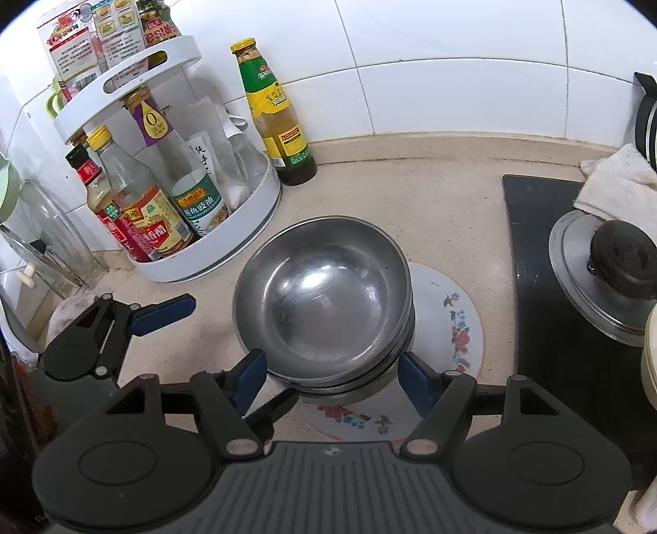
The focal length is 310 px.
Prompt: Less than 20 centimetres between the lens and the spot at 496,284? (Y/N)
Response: N

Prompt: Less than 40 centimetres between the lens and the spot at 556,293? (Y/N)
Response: Y

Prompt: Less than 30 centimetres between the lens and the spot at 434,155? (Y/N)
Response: N

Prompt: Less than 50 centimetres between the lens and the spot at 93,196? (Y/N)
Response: Y

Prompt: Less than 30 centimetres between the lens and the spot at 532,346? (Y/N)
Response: Y

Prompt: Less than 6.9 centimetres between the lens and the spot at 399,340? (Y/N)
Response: N

